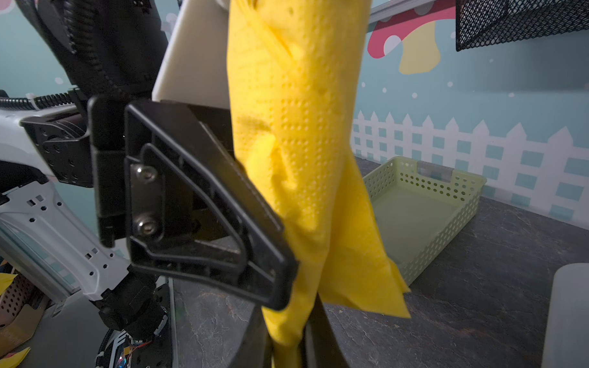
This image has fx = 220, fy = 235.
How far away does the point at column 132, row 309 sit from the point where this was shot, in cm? ~38.1cm
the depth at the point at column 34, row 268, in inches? ~21.9in
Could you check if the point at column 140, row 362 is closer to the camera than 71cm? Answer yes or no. yes
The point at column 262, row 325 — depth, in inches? ~2.8in
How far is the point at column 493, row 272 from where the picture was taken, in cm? ~38.3cm
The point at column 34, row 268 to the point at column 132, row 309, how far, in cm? ~43.1cm
